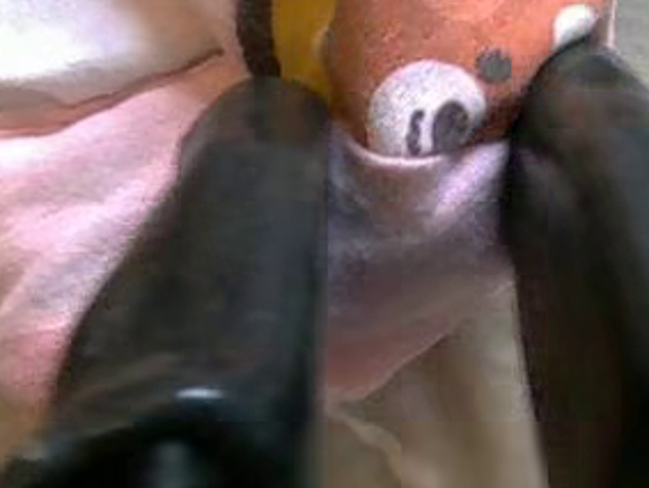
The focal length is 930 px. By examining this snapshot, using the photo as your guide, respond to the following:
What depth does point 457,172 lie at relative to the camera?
3.27 inches

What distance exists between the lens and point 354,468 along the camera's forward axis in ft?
0.490

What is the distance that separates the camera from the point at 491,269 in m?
0.097

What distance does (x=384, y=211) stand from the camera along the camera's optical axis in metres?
0.085

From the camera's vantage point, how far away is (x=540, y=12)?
82 mm

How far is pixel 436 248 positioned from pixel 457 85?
0.018m

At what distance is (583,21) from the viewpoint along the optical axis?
86mm

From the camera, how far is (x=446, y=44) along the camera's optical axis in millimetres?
79

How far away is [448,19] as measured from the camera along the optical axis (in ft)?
0.258

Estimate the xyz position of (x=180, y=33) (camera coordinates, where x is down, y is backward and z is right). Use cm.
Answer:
(-2.5, -10.8, -1.7)

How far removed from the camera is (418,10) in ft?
0.256

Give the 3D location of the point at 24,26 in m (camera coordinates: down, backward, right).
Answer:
(-0.027, -0.116, -0.037)

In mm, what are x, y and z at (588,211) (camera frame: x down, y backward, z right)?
(-2, -68, 20)
